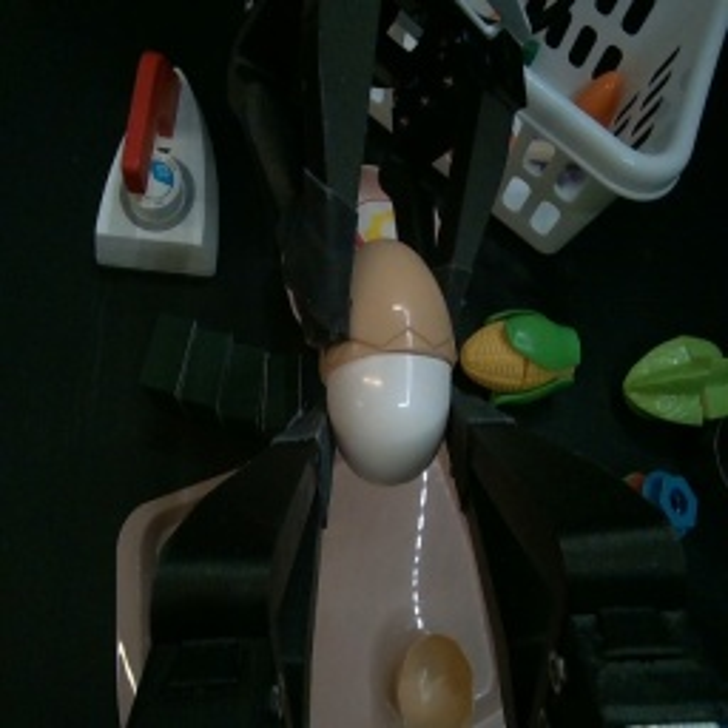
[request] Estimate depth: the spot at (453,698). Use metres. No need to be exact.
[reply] 0.22 m.
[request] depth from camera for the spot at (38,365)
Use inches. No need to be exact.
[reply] 10 in.
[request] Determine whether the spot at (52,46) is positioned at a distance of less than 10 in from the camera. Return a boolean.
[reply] False
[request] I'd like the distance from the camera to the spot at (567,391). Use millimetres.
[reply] 322 mm.
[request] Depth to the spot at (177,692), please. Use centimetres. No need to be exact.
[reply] 7 cm.
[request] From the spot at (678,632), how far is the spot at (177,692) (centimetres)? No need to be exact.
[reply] 8 cm.
